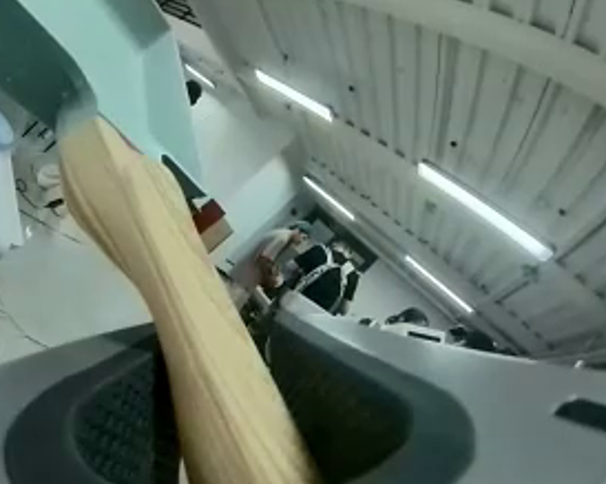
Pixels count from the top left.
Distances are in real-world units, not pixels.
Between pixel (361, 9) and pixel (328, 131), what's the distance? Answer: 2.49 meters.
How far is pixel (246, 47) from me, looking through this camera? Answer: 4.50 meters.
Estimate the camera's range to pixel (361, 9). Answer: 2.34 meters.
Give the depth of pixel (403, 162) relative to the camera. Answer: 3.99 meters.
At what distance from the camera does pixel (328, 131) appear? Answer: 4.81 meters.
